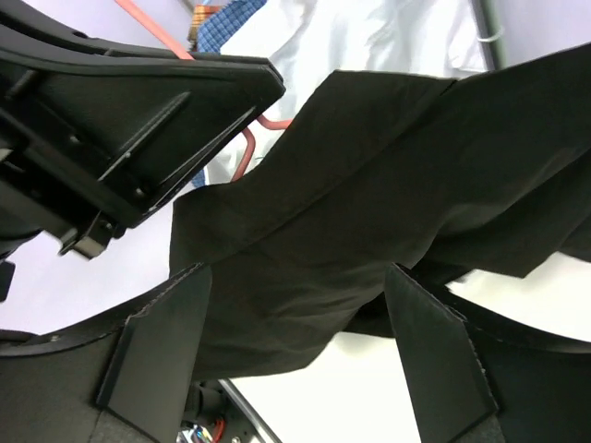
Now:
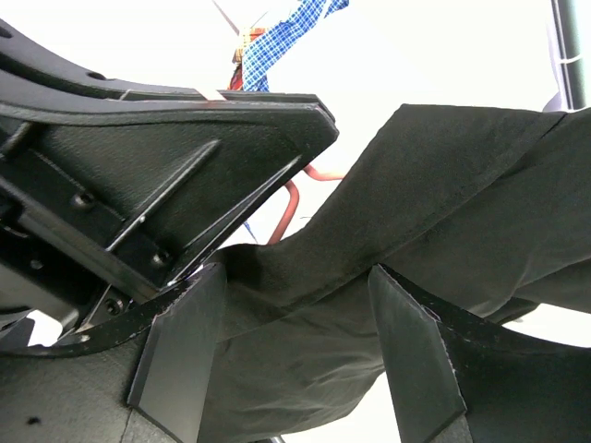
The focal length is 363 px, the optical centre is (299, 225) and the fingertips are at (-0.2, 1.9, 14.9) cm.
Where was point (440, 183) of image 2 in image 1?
[364, 132]
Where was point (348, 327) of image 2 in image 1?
[298, 258]
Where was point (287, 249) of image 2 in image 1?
[245, 187]
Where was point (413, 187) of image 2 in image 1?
[343, 135]
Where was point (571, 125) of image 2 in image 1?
[460, 87]
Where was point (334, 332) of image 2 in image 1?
[286, 263]
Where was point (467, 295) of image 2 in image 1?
[396, 232]
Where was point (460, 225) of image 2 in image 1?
[382, 166]
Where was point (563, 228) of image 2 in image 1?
[466, 173]
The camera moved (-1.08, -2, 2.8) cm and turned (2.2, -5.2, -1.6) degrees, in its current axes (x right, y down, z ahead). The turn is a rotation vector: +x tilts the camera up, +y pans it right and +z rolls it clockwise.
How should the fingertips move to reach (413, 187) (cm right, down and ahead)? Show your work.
Same point in image 1: (343, 135)
Lens distortion: small
Corrected for the turn = (343, 135) rotated by (-2.2, 5.2, 1.6) degrees = (379, 150)
Shift in y = 150 − 187 = -37 px
Pixels from centre = 150 − 225 = -75 px
Depth = (focal length × move down − pixels from centre × move ahead) ÷ shift = (363 × (-2) − (-75) × 2.8) ÷ (-37) = (-726 − (-210)) ÷ (-37) = -516 ÷ (-37) = 13.9 cm
Right of the camera = (x − centre x) × depth ÷ focal length = (413 − 299) × 13.9 ÷ 363 = 4.4 cm
Down from the camera = (y − centre y) × depth ÷ focal length = (187 − 225) × 13.9 ÷ 363 = -1.5 cm
From the fingertips = (right, down, depth) − fingertips = (4.4, -1.5, 13.9) − (-0.2, 1.9, 14.9) = (4.6, -3.4, -1.0) cm
If I closed now, would that point be between the fingertips? no
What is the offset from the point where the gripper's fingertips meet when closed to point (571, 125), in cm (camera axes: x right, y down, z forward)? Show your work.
Same point in image 1: (460, 87)
Lens distortion: small
Corrected for the turn = (460, 87) rotated by (-2.2, 5.2, 1.6) degrees = (502, 102)
Shift in x = 502 − 571 = -69 px
Pixels from centre = 502 − 299 = 203 px
Depth = (focal length × move right − pixels from centre × move ahead) ÷ shift = (363 × (-1.08) − 203 × 2.8) ÷ (-69) = (-392.04 − 568.4) ÷ (-69) = -960.44 ÷ (-69) = 13.9 cm
Right of the camera ≈ 10.6 cm
Down from the camera ≈ -3.9 cm
From the fingertips = (right, down, depth) − fingertips = (10.6, -3.9, 13.9) − (-0.2, 1.9, 14.9) = (10.8, -5.8, -1.0) cm
If I closed now, would that point be between the fingertips? no
